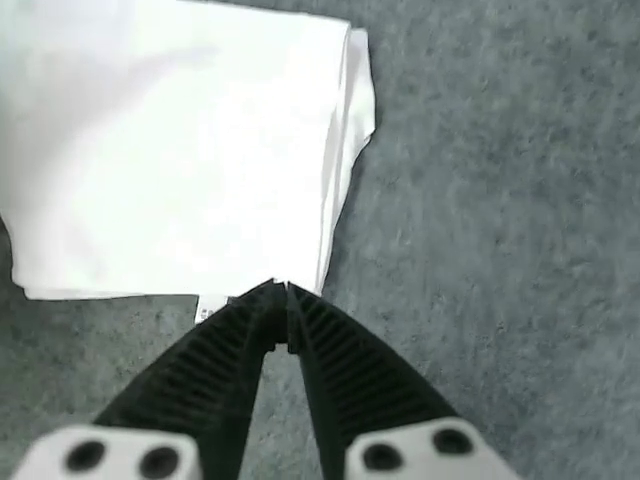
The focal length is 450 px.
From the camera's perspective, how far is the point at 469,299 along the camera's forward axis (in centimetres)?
25.8

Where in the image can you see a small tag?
(211, 308)

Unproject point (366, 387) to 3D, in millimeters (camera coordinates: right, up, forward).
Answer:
(10, -31, 91)

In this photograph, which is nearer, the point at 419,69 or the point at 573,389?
the point at 419,69

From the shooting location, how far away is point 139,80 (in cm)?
22.8

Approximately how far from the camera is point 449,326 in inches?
10.26

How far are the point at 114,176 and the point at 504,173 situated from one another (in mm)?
206

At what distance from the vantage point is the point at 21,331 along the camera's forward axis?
0.805ft

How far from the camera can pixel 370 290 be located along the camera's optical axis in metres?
0.254

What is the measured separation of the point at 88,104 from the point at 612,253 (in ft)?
0.966

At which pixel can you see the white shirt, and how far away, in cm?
(180,150), 23.4 cm

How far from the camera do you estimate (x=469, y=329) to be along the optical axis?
0.262 meters

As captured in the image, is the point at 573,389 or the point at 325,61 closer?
the point at 325,61

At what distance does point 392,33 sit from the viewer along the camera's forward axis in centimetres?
23.2

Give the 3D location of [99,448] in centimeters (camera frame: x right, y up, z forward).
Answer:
(-3.5, -3.5, 7.4)

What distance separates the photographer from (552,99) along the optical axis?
24.3 centimetres

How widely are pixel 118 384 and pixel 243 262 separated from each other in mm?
99

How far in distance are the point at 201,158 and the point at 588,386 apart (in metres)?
0.260

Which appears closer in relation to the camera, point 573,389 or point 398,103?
point 398,103
